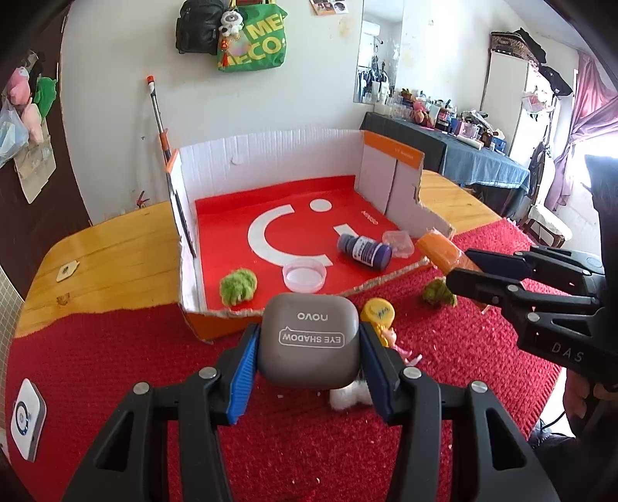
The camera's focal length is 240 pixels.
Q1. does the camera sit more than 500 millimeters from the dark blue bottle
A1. No

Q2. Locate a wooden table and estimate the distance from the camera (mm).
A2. (116, 246), 273 millimeters

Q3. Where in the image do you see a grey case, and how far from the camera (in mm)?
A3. (309, 344), 105 millimeters

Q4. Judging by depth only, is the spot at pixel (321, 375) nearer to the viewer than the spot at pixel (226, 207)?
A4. Yes

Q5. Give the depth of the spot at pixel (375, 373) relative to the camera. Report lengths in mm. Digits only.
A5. 83

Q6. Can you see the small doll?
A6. Yes

